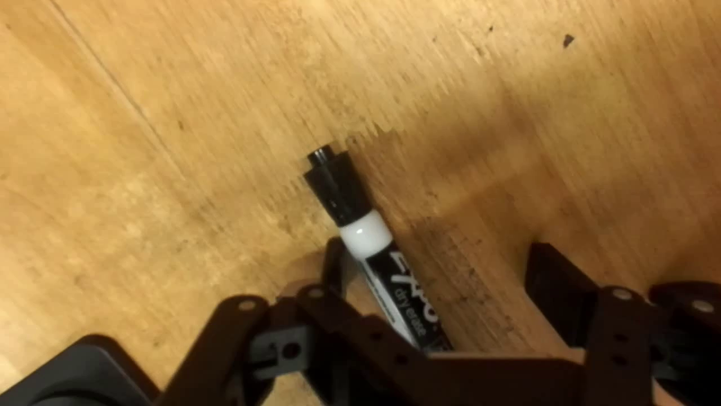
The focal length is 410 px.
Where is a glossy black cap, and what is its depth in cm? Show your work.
Position in the image: (331, 176)
Opposite edges: (317, 148), (354, 221)
Size in pixels = sqrt((354 - 317)^2 + (221 - 148)^2) = 82 px
True size ≈ 2.9 cm
Depth = focal length * true size / size in pixels = 410 * 2.9 / 82 = 14.5 cm
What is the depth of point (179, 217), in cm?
16.1
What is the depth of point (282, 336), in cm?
11.2
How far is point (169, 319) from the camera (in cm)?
16.9
